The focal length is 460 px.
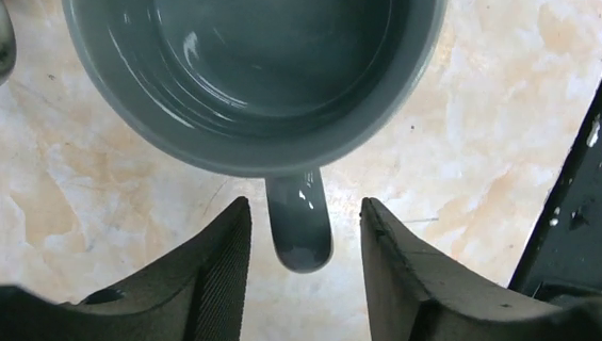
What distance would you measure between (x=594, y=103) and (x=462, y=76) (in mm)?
64

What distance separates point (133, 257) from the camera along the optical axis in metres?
0.240

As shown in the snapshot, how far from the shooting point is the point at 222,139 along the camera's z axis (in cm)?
11.5

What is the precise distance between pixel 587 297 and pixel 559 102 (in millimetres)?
110

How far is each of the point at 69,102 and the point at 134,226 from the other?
0.068 m

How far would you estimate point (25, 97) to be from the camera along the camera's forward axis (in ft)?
0.687

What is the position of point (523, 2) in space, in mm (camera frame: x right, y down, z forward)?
(96, -73, 194)

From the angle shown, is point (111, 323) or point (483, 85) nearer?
point (111, 323)

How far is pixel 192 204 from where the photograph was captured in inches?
9.02

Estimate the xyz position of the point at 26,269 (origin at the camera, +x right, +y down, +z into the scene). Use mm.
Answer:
(-144, 51, 243)

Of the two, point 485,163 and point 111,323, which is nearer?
point 111,323

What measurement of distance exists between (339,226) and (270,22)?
0.107 meters

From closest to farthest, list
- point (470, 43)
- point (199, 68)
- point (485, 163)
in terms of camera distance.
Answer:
point (199, 68) < point (470, 43) < point (485, 163)

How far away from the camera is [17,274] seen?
0.244m

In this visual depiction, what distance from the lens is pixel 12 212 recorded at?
9.09 inches

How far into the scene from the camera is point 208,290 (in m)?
0.083

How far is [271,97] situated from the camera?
0.180 meters

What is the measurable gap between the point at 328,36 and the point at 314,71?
0.048ft

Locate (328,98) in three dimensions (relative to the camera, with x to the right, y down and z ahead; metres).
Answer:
(0.011, -0.028, 0.180)

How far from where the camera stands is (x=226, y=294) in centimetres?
9.6

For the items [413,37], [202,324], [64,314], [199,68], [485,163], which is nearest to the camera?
[64,314]

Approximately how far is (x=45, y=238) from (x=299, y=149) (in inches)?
7.24
